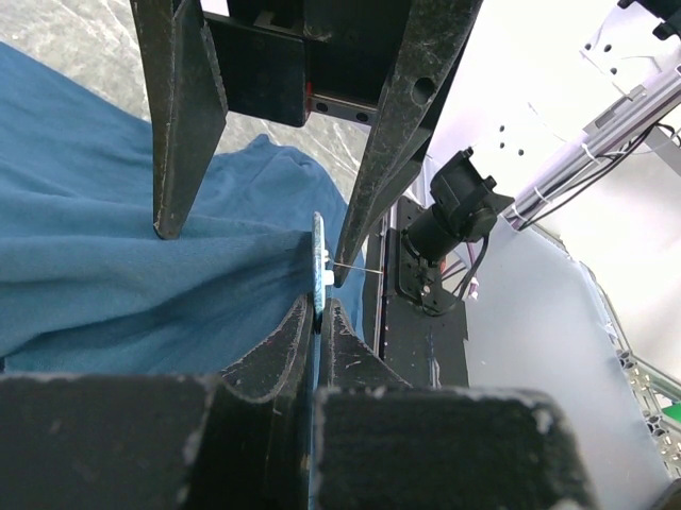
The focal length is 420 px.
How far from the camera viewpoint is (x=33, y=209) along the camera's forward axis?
31.5cm

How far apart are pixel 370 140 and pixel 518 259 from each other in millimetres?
678

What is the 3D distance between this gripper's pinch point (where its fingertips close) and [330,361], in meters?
0.061

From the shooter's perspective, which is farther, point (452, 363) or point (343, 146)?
point (343, 146)

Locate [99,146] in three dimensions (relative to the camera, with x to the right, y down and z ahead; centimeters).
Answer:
(-22.4, -10.4, 38.5)

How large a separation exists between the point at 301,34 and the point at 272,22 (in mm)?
15

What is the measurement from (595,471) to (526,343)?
0.170m

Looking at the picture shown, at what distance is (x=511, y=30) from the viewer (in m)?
0.635

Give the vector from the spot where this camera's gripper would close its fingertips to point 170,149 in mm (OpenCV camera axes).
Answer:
(-58, -59, 8)

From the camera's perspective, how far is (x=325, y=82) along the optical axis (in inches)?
7.44

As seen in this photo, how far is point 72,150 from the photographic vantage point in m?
0.368

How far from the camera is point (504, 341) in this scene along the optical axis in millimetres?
561

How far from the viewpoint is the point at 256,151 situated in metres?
0.513

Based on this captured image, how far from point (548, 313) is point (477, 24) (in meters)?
0.475

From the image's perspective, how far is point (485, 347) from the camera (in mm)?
529

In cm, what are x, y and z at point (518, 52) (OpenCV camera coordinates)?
(28.5, -32.6, 65.4)

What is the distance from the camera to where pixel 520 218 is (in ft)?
2.693

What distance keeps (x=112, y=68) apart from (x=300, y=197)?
0.842 ft

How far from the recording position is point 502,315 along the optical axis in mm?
602

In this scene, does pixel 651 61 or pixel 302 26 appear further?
pixel 651 61

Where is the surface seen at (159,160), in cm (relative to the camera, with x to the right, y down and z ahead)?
(-6.9, -3.7, 15.9)

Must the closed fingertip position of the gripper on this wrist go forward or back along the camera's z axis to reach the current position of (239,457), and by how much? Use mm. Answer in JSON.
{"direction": "back", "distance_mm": 102}

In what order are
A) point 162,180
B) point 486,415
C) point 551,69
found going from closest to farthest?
point 486,415, point 162,180, point 551,69

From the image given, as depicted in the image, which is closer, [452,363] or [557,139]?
[557,139]

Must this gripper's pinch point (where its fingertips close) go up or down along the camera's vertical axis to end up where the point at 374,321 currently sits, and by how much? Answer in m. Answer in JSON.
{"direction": "down", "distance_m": 0.052}

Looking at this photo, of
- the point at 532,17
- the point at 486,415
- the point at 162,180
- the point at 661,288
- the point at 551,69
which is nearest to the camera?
the point at 486,415

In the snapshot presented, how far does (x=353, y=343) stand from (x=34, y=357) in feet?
0.824
